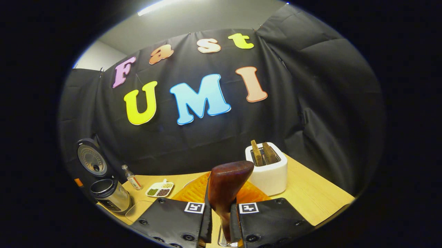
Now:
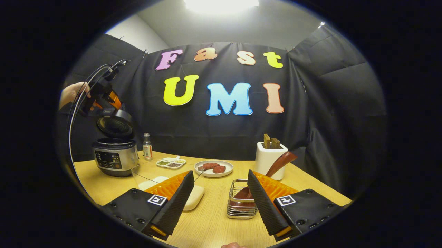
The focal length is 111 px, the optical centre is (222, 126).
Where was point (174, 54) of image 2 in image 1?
[128, 64]
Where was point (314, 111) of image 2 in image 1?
[302, 89]
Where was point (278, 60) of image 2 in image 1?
[247, 40]
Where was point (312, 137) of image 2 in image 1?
[307, 119]
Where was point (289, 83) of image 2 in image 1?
[266, 63]
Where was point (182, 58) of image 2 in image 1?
[136, 66]
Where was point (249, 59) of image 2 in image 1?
[213, 45]
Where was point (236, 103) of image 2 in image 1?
[209, 101]
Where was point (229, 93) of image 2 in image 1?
[197, 91]
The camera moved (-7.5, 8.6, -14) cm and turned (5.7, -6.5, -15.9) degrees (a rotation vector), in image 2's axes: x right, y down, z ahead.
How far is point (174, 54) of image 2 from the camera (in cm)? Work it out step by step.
In image 1: (128, 64)
Lens distortion: too large to triangulate
Estimated depth ≈ 85.7 cm
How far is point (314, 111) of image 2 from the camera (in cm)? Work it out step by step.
In image 1: (302, 89)
Lens distortion: too large to triangulate
Estimated depth ≈ 70.5 cm
